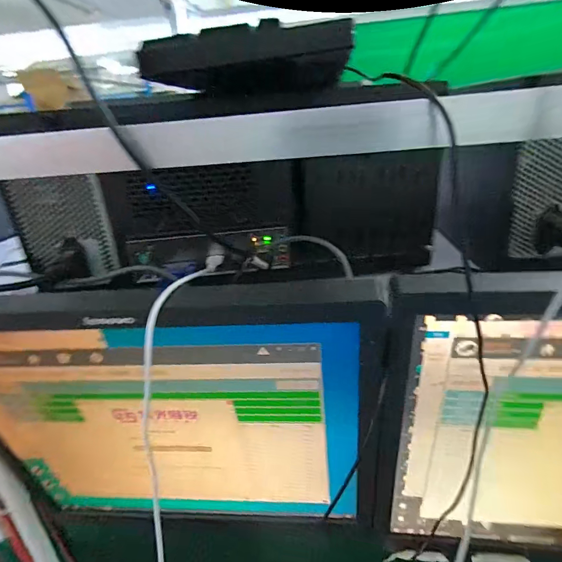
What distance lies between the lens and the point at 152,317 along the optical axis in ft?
0.773

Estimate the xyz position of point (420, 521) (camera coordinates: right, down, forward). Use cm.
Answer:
(13.7, 23.8, 35.9)

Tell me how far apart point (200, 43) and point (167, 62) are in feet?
0.080

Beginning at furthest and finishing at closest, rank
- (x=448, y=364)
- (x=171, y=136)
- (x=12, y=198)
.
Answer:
(x=12, y=198), (x=448, y=364), (x=171, y=136)

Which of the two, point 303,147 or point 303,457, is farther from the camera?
point 303,457

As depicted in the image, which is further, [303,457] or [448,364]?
[303,457]

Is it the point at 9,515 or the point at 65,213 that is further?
the point at 9,515

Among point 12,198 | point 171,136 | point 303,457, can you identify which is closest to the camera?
point 171,136

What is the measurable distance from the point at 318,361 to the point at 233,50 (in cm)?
21.8

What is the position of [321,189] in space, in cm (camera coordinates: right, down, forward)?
(4.0, -9.0, 35.8)

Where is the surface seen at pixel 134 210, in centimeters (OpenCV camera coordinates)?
(-14.1, -6.8, 34.9)

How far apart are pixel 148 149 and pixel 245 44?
0.094 meters

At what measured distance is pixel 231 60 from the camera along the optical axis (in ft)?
0.786

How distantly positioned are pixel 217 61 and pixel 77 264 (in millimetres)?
238

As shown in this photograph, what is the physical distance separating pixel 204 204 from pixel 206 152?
12.6cm

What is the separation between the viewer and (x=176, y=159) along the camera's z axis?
22.7 cm

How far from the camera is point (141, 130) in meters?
0.213

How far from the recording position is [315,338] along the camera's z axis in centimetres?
25.6

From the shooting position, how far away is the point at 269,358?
0.266 m

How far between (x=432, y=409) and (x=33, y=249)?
0.388 metres

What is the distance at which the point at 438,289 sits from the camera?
23.6 cm

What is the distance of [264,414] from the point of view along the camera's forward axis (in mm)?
302

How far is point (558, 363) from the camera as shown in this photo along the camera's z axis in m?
0.253
